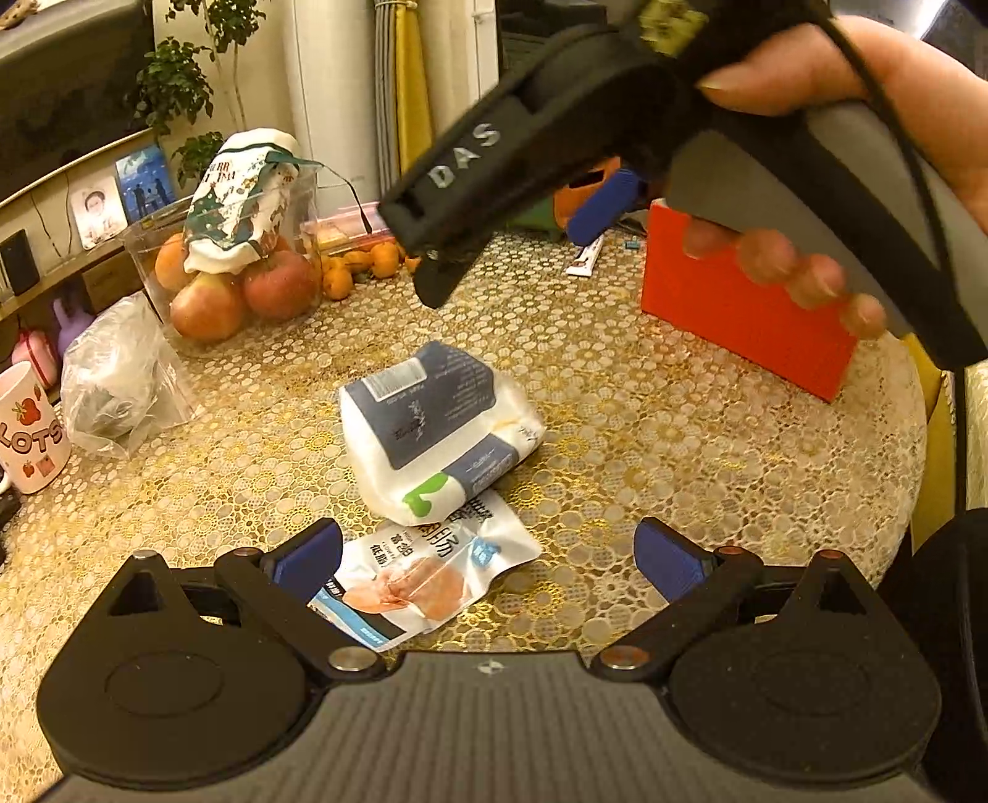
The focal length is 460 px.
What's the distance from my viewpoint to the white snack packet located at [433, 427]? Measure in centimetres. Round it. 23
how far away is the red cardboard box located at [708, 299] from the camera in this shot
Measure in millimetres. 363
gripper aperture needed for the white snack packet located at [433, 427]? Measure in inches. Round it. 3
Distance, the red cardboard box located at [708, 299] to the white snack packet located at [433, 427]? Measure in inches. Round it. 11
